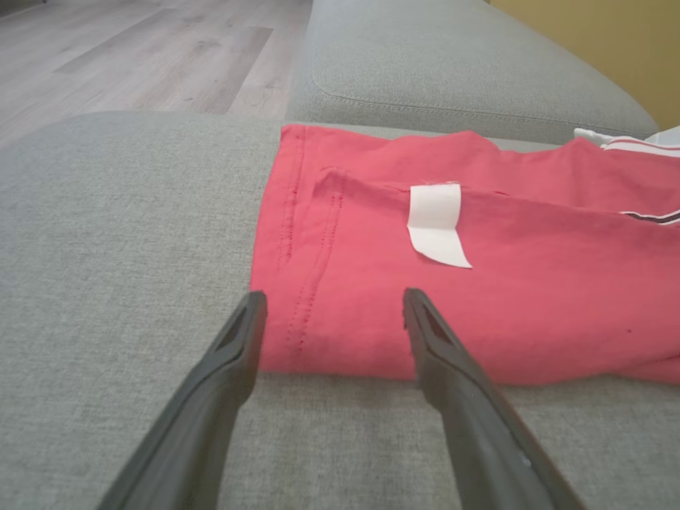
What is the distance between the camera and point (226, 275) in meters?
0.158

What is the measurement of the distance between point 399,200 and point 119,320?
0.479 feet

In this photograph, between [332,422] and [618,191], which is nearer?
[332,422]

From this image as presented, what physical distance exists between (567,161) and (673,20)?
0.572m

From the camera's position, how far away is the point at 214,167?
22.8 centimetres

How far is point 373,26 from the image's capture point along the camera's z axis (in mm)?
622

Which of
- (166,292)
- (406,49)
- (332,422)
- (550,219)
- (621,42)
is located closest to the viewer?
(332,422)

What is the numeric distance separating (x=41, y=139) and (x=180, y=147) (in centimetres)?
11.8

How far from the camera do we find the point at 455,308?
139mm

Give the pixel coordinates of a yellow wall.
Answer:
(672, 56)

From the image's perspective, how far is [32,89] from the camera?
3.804 ft

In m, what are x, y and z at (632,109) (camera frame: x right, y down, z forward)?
(0.430, -0.215, 0.509)

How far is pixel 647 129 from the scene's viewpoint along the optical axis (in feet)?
1.623

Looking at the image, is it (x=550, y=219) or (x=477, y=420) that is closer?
(x=477, y=420)

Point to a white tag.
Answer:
[436,224]

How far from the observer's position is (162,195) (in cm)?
20.1

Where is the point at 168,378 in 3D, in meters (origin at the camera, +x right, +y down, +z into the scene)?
(-0.062, 0.045, 0.121)

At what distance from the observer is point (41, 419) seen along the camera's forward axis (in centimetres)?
10.8

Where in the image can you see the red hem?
(282, 326)

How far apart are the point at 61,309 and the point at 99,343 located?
2.8 cm
